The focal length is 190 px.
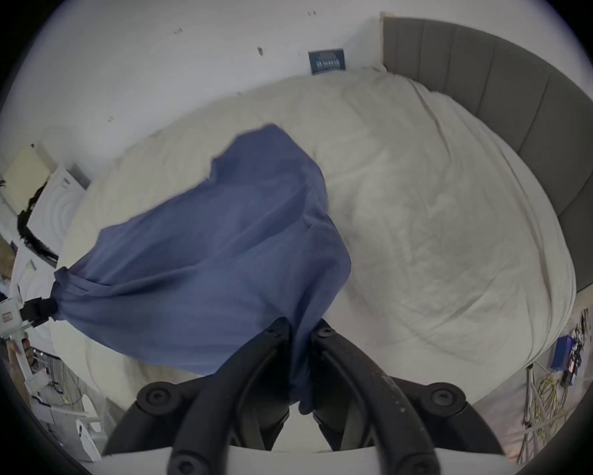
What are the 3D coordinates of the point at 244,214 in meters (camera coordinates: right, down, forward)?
(-0.077, -0.034, 0.277)

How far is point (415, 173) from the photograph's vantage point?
27.3 cm

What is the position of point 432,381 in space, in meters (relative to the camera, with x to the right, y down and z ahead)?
(0.158, 0.171, 0.142)

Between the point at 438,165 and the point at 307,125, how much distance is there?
298 millimetres

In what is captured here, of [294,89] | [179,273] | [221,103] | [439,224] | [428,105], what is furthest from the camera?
[221,103]

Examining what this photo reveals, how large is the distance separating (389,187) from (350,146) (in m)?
0.122

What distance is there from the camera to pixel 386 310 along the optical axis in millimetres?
197

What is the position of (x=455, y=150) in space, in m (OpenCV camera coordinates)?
(0.322, -0.179, 0.272)

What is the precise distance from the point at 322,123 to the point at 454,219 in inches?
13.48

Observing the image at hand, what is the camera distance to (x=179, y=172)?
1.380 feet

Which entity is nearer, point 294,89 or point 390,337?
point 390,337

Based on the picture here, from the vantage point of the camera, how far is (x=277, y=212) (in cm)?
26.5

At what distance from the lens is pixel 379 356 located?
0.174 metres

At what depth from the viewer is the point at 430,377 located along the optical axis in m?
0.145

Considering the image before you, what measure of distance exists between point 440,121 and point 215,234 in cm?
54.2

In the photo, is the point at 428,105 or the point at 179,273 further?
the point at 428,105

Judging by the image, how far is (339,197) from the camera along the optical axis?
27.8 cm

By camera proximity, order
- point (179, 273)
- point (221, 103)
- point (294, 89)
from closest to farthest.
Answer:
1. point (179, 273)
2. point (294, 89)
3. point (221, 103)

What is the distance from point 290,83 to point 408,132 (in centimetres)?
59.3

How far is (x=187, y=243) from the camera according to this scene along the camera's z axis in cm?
28.9

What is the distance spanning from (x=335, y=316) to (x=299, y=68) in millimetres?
1066

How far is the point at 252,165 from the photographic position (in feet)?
1.117

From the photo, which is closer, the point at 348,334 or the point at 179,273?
the point at 348,334
